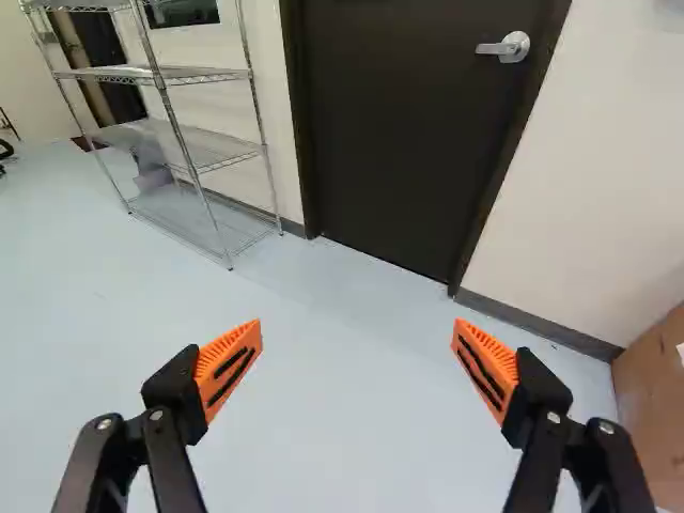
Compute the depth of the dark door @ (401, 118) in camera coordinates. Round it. Depth: 106 cm.
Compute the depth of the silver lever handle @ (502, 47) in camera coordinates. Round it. Depth: 76 cm.
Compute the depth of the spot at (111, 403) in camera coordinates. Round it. Depth: 91 cm.
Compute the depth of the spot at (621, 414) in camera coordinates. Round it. Depth: 87 cm.
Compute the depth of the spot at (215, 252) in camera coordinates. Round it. Depth: 155 cm.
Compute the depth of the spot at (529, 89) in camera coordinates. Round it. Depth: 77 cm.
